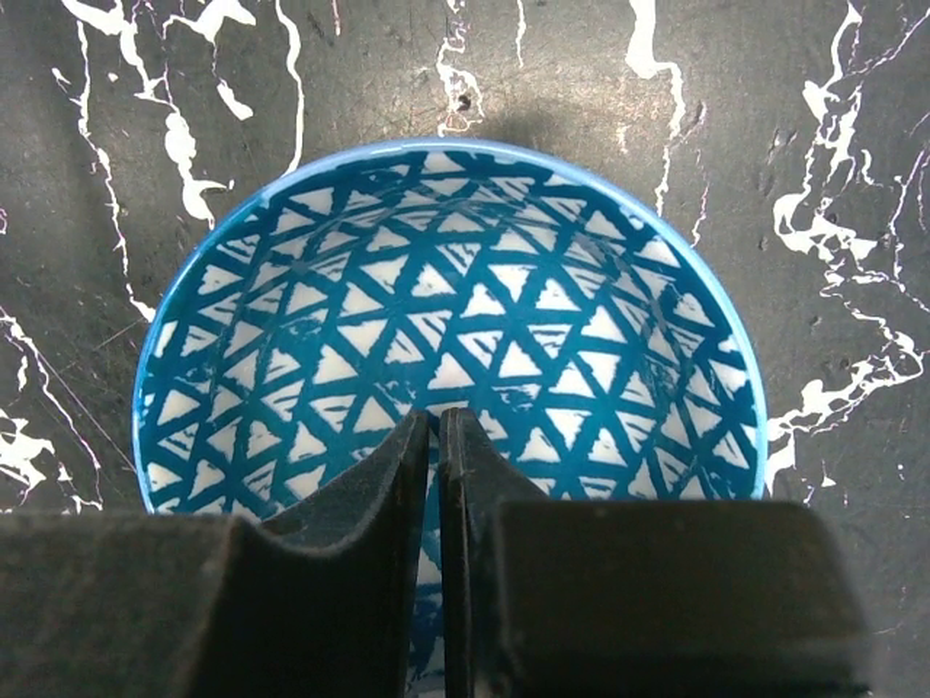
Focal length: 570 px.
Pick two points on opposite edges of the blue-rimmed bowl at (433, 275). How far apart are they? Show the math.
True span ≈ 9.9 cm
Edge pixels: (149, 336), (734, 311)
Span in pixels = √((734 - 149)² + (336 - 311)²) = 586 px
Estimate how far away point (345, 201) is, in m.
0.102
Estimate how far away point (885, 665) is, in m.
0.029
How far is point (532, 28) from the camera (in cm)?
14.6
